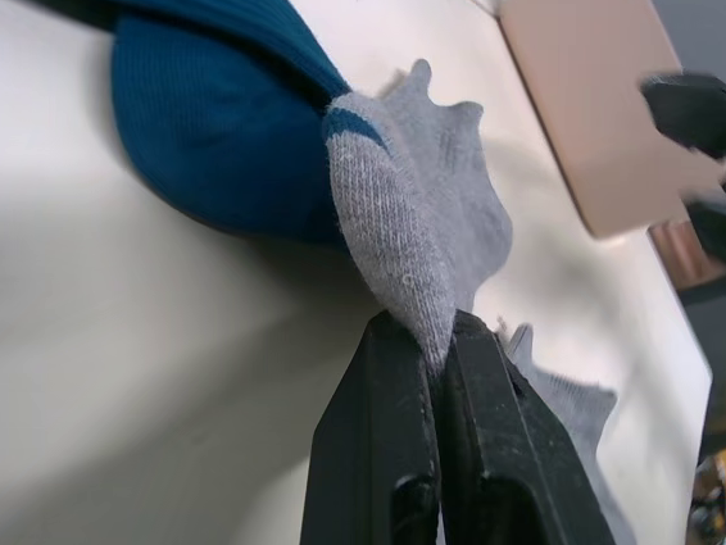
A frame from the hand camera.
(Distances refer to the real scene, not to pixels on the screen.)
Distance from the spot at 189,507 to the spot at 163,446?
0.5 inches
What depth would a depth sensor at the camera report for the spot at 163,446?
3.6 inches
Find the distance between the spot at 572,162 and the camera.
15.6 inches
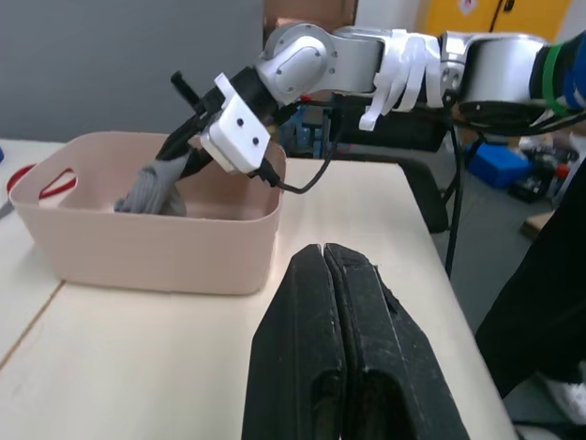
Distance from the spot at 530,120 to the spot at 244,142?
9.8 inches
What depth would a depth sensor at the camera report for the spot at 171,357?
11.9 inches
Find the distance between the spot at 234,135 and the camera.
10.4 inches
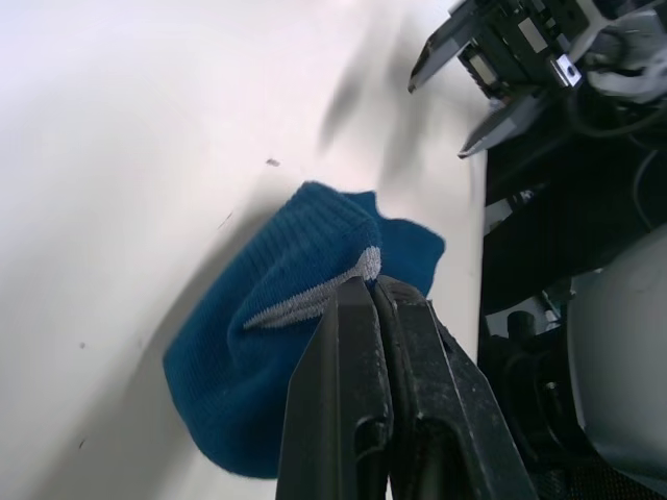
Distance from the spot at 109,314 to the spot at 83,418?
1.3 inches
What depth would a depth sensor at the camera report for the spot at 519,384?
12.3 inches
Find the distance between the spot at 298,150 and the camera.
8.9 inches
